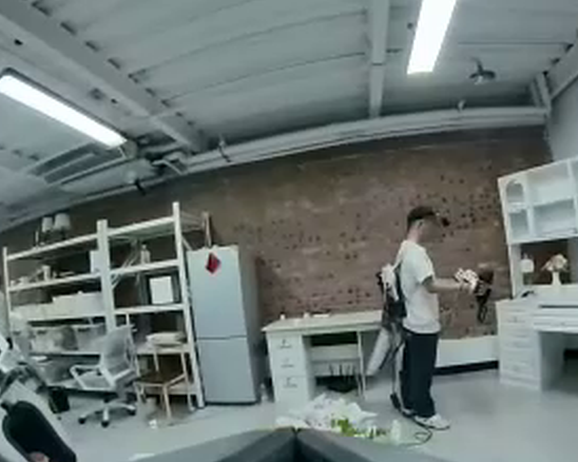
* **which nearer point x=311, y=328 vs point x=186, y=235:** point x=311, y=328
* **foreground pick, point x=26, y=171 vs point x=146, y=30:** point x=146, y=30
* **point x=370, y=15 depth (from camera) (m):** 1.92
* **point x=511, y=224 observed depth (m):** 2.73
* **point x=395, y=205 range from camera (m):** 3.25
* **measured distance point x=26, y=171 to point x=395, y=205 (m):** 4.19
